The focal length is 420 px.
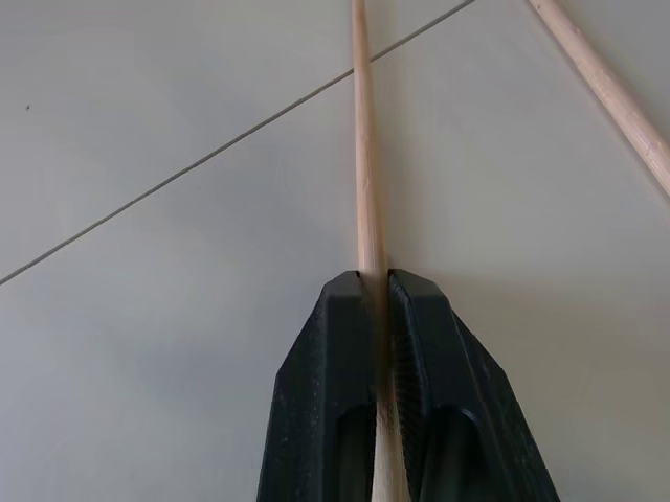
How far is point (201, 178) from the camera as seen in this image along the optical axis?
0.391 feet

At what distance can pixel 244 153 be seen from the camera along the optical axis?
12.0 centimetres

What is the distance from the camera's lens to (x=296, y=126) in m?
0.121

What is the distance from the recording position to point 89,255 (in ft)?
0.378

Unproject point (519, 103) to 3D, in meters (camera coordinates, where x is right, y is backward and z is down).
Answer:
(0.052, -0.116, -0.042)

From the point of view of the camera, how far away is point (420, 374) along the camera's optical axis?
0.064m

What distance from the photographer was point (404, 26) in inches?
5.10

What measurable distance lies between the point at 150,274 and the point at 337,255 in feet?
0.166

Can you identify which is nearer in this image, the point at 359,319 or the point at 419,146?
the point at 359,319

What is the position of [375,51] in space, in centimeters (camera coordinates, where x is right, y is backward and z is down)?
(1.2, -12.7, -6.1)

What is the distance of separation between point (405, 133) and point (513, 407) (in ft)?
0.253

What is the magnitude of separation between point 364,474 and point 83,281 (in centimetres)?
9.2

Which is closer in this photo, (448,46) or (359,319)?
(359,319)

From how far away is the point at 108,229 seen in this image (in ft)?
0.385

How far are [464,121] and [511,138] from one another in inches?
0.53

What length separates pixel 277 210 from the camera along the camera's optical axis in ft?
0.365

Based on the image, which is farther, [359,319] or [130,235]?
[130,235]

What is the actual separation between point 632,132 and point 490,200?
4.3 centimetres

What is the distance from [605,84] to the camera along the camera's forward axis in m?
0.114

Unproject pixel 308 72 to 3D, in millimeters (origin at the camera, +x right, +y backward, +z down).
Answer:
(-8, -128, -55)

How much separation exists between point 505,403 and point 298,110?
0.096 m
